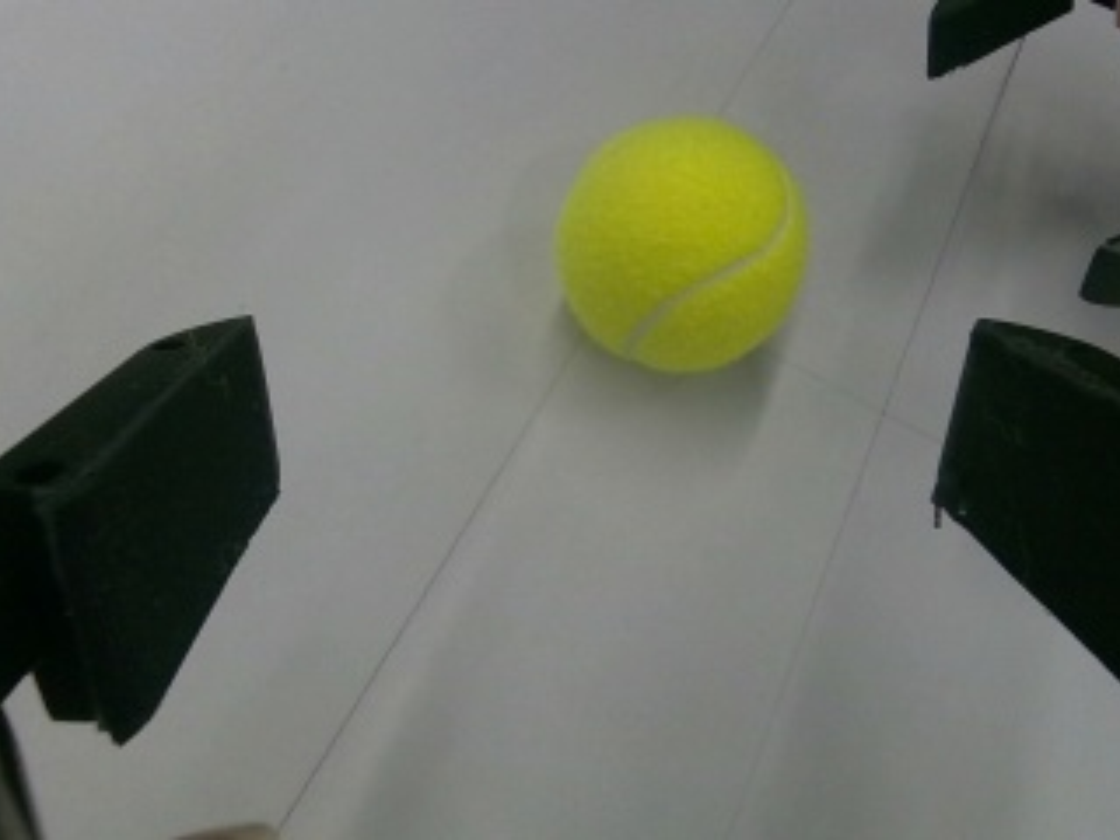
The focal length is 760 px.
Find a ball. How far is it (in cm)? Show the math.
Pixel: (680, 246)
Opposite edges: (633, 358), (733, 126)
Span in the image = sqrt((733 - 633)**2 + (358 - 126)**2) = 253 px
Real span ~ 6.3 cm
Depth = focal length * real span / span in the image = 760 * 6.3 / 253 = 18.9 cm
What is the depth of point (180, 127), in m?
0.243
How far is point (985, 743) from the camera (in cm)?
19.6
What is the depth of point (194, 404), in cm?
7.9
